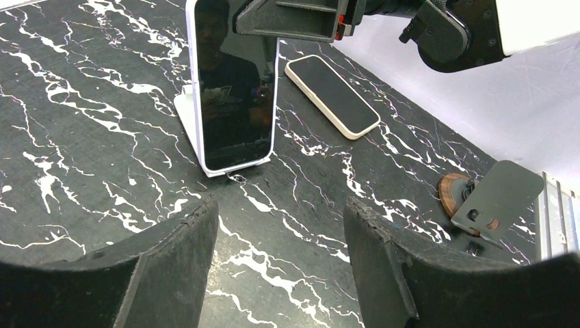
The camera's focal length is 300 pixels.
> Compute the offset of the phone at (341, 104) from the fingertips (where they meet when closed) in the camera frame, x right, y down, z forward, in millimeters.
83, -107, 270
